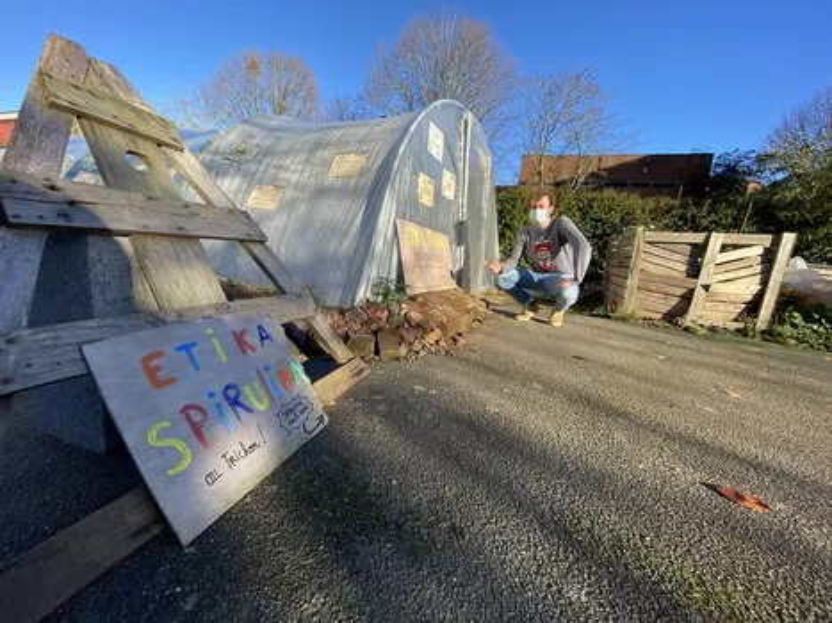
Ignore everything else; how wide is the handwritten sign at (205, 410)? Say it as you would aloud.

sixty-two centimetres

Estimate how far the wooden plank at (154, 253) lies from the handwritten sign at (205, 410) in the physical scene. Say it as you would aloud.

fifty-four centimetres

